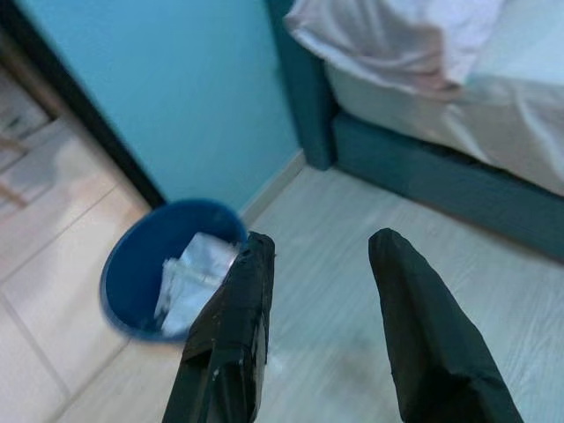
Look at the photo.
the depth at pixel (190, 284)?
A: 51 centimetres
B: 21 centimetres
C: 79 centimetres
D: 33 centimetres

C

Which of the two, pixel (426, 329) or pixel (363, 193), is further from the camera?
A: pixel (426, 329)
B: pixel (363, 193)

B

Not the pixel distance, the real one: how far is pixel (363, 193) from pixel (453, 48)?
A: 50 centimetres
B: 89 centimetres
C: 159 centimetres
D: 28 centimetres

A

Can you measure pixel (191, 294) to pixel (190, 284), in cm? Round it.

3 centimetres.

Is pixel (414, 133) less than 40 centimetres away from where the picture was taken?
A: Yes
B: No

B

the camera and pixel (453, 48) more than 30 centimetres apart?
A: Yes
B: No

A

